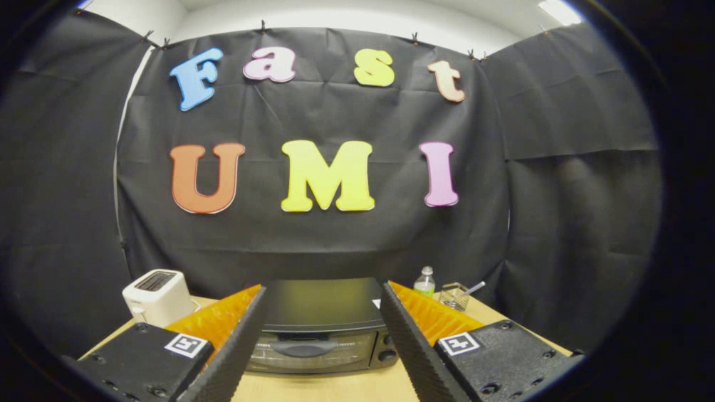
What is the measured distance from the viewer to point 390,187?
2.918 ft

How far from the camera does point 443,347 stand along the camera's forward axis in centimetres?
6.5

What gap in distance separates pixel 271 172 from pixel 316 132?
25.0cm

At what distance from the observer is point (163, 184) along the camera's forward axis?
64.4 cm

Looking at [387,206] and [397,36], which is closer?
[387,206]

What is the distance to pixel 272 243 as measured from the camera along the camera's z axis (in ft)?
2.46

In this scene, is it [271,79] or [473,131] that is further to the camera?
[473,131]

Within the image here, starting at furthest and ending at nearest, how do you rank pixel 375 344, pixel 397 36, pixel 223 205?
pixel 397 36 > pixel 223 205 > pixel 375 344

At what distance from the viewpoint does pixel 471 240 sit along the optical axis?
95.9 cm

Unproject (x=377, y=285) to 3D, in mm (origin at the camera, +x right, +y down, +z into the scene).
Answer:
(51, 222, 503)

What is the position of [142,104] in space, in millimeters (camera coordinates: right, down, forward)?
(-911, -498, 596)

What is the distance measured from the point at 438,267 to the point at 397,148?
594mm

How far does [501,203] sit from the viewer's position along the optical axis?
100.2 cm

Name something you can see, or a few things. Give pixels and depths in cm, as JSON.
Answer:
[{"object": "toaster oven", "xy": [319, 331], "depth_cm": 30.2}, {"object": "white slot toaster", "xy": [157, 296], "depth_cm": 32.4}, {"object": "green label", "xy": [425, 282], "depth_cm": 55.6}]

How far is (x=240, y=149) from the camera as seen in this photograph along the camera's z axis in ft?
2.48

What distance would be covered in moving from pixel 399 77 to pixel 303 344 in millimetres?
1214

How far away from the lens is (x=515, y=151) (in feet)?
3.19

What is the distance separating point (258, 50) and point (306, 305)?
116.5 cm
